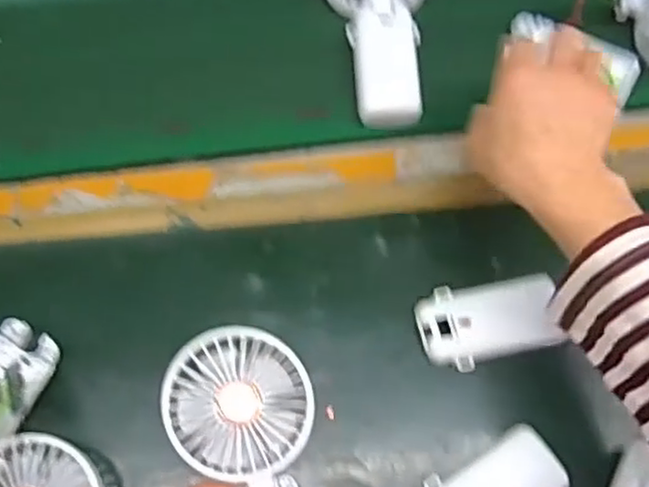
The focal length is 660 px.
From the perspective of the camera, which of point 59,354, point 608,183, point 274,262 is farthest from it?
point 274,262

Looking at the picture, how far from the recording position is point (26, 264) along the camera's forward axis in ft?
1.459

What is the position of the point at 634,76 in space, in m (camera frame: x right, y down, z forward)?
(0.228, -0.122, 0.544)

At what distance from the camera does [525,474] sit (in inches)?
16.56

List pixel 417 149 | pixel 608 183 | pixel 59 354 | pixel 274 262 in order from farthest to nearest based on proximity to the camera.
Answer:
pixel 417 149 > pixel 274 262 > pixel 59 354 > pixel 608 183

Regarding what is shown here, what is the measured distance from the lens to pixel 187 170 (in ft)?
1.599

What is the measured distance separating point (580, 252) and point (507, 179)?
0.183ft

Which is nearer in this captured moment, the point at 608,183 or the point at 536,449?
the point at 608,183

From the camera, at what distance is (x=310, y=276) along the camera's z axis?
1.516ft

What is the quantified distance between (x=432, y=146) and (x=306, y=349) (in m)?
0.183

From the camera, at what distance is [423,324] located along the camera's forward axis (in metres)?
0.448

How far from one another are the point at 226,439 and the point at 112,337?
0.119 meters

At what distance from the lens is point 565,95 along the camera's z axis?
408mm

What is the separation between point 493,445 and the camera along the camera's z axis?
1.420 feet

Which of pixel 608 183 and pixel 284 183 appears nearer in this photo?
pixel 608 183

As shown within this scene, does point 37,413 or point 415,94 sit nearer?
point 37,413

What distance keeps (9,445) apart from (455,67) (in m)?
0.425

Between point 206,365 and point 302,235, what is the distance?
131 mm

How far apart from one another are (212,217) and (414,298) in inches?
6.01

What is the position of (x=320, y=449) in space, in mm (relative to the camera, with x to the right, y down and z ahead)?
(-3, 133, 419)

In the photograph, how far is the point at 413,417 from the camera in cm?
43.6

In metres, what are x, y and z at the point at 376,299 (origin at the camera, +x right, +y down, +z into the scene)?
(0.034, 0.039, 0.461)

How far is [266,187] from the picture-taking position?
1.593 ft
